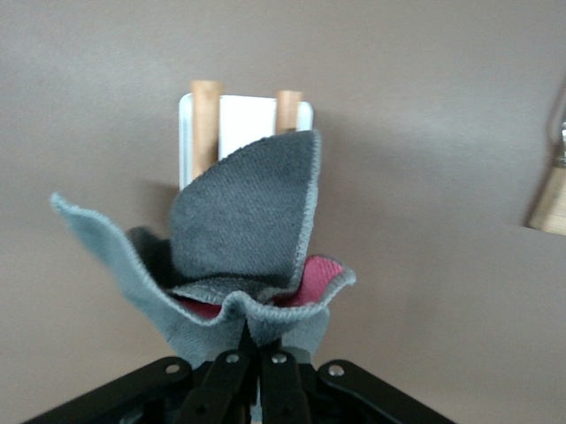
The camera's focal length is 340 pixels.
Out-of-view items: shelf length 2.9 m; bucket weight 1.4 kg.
Which is closest to the camera between the point seen at (248, 115) and pixel (145, 396)?

pixel (145, 396)

Would you say the cloth seen at (242, 221) sits under 90 mm away from the camera?

no

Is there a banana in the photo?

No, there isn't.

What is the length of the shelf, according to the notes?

The shelf is 2.9 m long.

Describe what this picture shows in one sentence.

A black gripper holds a crumpled grey cloth with a pink patch over a plain greyish-beige surface, with a white object and two wooden pieces behind the cloth and part of a wooden-handled item at the right edge.

Which has the lower depth value, pixel (181, 382) or pixel (399, 337)?

pixel (181, 382)

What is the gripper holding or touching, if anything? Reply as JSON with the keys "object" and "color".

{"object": "cloth", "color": "grey"}

